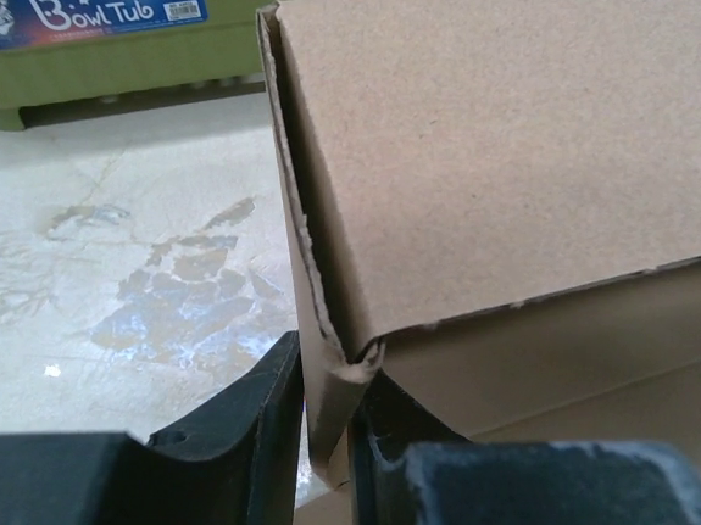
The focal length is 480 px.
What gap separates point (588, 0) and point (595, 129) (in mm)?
43

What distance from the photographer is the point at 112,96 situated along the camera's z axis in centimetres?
33.0

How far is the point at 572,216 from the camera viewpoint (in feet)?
0.30

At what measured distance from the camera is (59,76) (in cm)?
28.1

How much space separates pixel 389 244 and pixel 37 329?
0.23m

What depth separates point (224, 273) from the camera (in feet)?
0.85

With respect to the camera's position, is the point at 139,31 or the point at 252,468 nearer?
the point at 252,468

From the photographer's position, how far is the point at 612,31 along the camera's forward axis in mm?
117

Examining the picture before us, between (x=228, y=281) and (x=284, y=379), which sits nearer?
(x=284, y=379)

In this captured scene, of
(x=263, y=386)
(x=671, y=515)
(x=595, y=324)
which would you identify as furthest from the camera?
(x=595, y=324)

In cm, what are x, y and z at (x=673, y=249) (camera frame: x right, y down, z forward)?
(6.1, -0.3, 8.9)

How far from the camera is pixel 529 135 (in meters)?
0.10

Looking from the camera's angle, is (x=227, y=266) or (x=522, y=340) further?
(x=227, y=266)

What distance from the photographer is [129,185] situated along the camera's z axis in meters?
0.29

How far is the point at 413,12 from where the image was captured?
0.395ft

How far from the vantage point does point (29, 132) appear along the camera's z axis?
1.037ft

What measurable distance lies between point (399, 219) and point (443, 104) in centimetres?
3.2

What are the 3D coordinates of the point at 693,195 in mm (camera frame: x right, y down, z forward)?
(69, -14, 95)

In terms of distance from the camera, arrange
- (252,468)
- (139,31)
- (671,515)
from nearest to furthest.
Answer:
(671,515)
(252,468)
(139,31)

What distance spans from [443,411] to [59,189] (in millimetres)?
260

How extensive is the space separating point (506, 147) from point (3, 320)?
262 mm

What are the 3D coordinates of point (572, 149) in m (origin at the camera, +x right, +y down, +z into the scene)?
(0.047, -0.024, 0.100)
